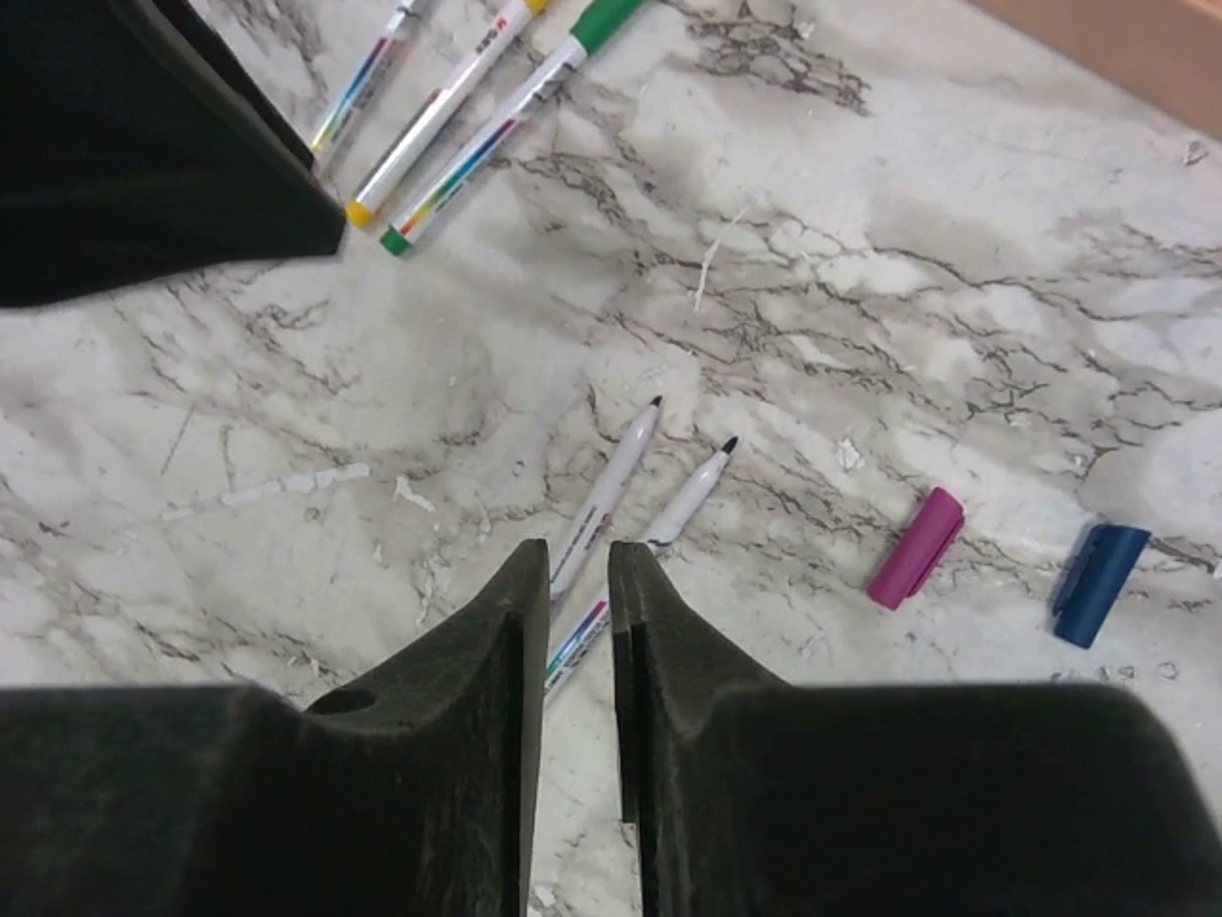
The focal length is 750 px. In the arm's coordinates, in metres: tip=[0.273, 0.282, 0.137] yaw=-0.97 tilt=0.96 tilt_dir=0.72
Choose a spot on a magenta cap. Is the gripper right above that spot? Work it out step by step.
Magenta cap: at (936, 526)
Going straight down, the gripper lands at: (647, 536)
Offset right in the image ≈ 0.094 m
Offset up in the image ≈ 0.003 m
Image right, in the arm's axes = (cos(yaw), sin(yaw)) = (cos(-0.97), sin(-0.97)) = (0.565, -0.825)
Image up, in the arm's axes = (-sin(yaw), cos(yaw)) = (0.825, 0.565)
Move = offset right · image right + offset up · image up = 0.094 · (0.565, -0.825) + 0.003 · (0.825, 0.565) = (0.056, -0.076) m
New position = tip + move = (0.273, 0.282) + (0.056, -0.076) = (0.329, 0.206) m
Distance to move = √(0.056² + (-0.076)²) = 0.094 m
Lined up (within 0.02 m)? 0.094 ≥ 0.02, so no
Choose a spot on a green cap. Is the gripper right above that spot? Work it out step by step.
Green cap: at (596, 37)
Going straight down, the gripper lands at: (647, 536)
Offset right in the image ≈ -0.014 m
Offset up in the image ≈ 0.174 m
Image right, in the arm's axes = (cos(yaw), sin(yaw)) = (cos(-0.97), sin(-0.97)) = (0.565, -0.825)
Image up, in the arm's axes = (-sin(yaw), cos(yaw)) = (0.825, 0.565)
Move = offset right · image right + offset up · image up = -0.014 · (0.565, -0.825) + 0.174 · (0.825, 0.565) = (0.136, 0.110) m
New position = tip + move = (0.273, 0.282) + (0.136, 0.110) = (0.409, 0.392) m
Distance to move = √(0.136² + 0.110²) = 0.175 m
Lined up (within 0.02 m)? 0.175 ≥ 0.02, so no
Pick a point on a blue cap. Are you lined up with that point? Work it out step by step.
Blue cap: at (1110, 553)
Going straight down, the gripper lands at: (647, 536)
Offset right in the image ≈ 0.146 m
Offset up in the image ≈ -0.006 m
Image right, in the arm's axes = (cos(yaw), sin(yaw)) = (cos(-0.97), sin(-0.97)) = (0.565, -0.825)
Image up, in the arm's axes = (-sin(yaw), cos(yaw)) = (0.825, 0.565)
Move = offset right · image right + offset up · image up = 0.146 · (0.565, -0.825) + (-0.006) · (0.825, 0.565) = (0.078, -0.124) m
New position = tip + move = (0.273, 0.282) + (0.078, -0.124) = (0.351, 0.158) m
Distance to move = √(0.078² + (-0.124)²) = 0.146 m
Lined up (within 0.02 m)? 0.146 ≥ 0.02, so no
